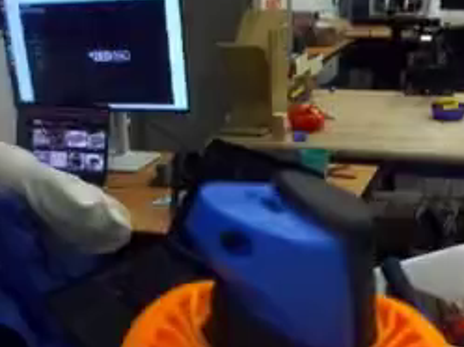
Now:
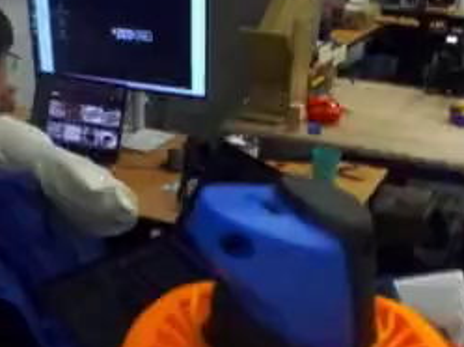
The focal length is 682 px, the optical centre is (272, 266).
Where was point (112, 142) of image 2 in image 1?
[99, 164]
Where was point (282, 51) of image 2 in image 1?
[260, 63]
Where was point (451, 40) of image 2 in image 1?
[426, 38]
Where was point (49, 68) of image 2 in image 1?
[29, 97]
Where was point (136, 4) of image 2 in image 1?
[111, 25]
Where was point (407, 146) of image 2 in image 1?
[394, 143]
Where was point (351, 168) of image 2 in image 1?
[341, 168]
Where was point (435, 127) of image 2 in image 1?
[418, 124]
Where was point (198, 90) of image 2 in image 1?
[181, 104]
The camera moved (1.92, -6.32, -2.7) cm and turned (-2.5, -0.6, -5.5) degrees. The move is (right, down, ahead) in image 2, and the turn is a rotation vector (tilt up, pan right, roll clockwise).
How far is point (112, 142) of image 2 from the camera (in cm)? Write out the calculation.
Same point in image 1: (99, 164)
Lens distortion: small
Without the rotation = (99, 164) rotated by (2.5, 0.6, 5.5) degrees = (117, 118)
Parallax in y = 118 − 142 = -24 px
Pixels from centre = 118 − 266 = -148 px
Depth = (focal length × move down − pixels from centre × move ahead) ÷ parallax = (682 × (-6.32) − (-148) × (-2.7)) ÷ (-24) = (-4310.24 − 399.6) ÷ (-24) = -4709.84 ÷ (-24) = 196.2 cm
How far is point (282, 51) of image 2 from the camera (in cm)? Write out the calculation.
Same point in image 1: (260, 63)
Lens distortion: small
Without the rotation = (260, 63) rotated by (2.5, 0.6, 5.5) degrees = (288, 30)
Parallax in y = 30 − 51 = -21 px
Pixels from centre = 30 − 266 = -236 px
Depth = (focal length × move down − pixels from centre × move ahead) ÷ parallax = (682 × (-6.32) − (-236) × (-2.7)) ÷ (-21) = (-4310.24 − 637.2) ÷ (-21) = -4947.44 ÷ (-21) = 235.6 cm
